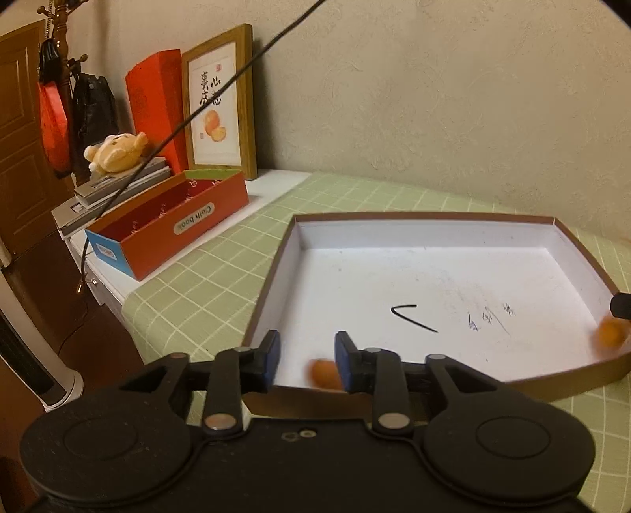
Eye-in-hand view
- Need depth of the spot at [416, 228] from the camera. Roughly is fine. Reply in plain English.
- The estimated depth of the spot at [416, 228] from the camera is 12 in.
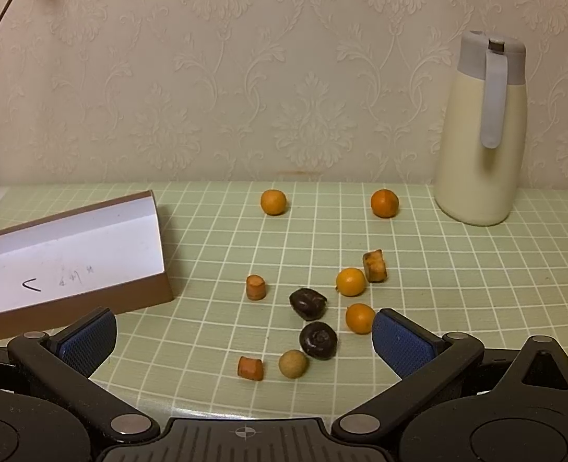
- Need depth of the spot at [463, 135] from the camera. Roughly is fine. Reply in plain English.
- The estimated depth of the spot at [463, 135] from the camera is 19 in.
